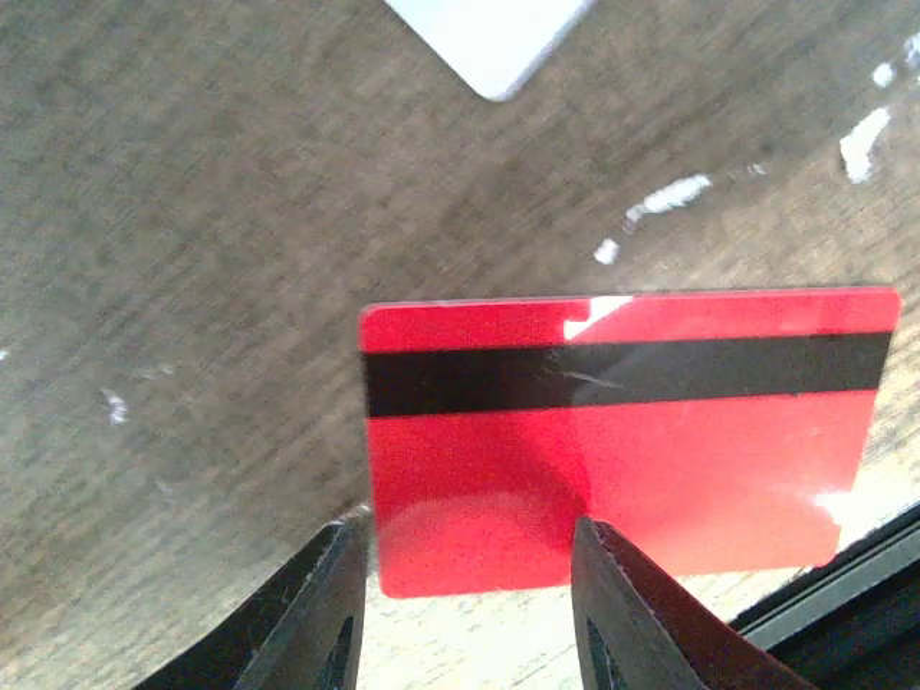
<question>Camera distance of the white card at 493,42, in cm?</question>
<answer>7.3</answer>
<question>How far apart are the jaw tips and the red card at 697,423, in cm?</question>
<answer>4.4</answer>
<question>side-to-side offset of the white card at 493,42 from fingertips
Use cm.</question>
<answer>right 0.3</answer>
<question>on the wrist cam picture how far up or down is the white card at 493,42 from where the fingers aim
Use cm.</question>
<answer>up 7.7</answer>
